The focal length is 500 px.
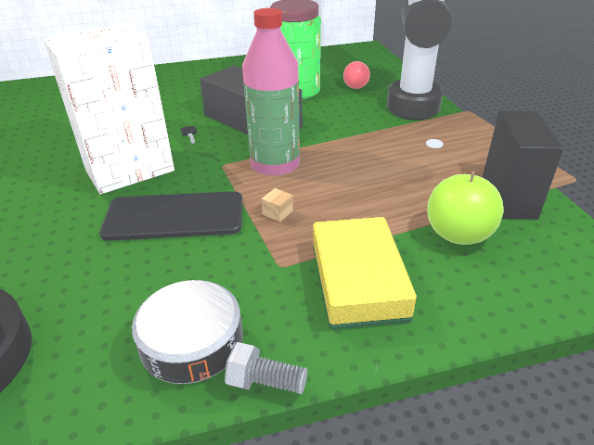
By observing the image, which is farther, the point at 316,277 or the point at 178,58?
the point at 178,58

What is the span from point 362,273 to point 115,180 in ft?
1.079

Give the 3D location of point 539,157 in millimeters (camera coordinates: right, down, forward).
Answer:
(239, -65, 495)

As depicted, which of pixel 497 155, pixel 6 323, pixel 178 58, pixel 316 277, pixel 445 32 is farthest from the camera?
pixel 178 58

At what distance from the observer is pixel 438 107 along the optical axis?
0.731m

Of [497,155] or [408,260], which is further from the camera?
[497,155]

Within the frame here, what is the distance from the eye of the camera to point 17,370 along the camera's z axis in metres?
0.393

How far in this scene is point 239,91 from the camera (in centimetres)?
68.0

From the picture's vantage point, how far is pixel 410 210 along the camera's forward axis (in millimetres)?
559

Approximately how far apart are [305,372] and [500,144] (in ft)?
1.113

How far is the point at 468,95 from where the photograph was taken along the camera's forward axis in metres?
2.418

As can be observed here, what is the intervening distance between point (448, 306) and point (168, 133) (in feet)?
1.511

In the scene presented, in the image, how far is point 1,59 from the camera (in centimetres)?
89.5

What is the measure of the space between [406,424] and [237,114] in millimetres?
778

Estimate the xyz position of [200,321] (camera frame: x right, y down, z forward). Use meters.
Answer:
(-0.075, 0.077, 0.393)

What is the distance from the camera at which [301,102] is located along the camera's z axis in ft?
2.270

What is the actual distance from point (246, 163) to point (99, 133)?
178 millimetres

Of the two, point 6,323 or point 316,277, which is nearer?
point 6,323

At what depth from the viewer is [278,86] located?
551 millimetres

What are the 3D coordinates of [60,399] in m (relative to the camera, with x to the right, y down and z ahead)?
(-0.179, 0.134, 0.380)

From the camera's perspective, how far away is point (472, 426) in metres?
1.083

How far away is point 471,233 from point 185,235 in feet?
0.942

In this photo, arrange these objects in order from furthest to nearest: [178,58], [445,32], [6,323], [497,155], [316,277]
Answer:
[178,58]
[445,32]
[497,155]
[316,277]
[6,323]
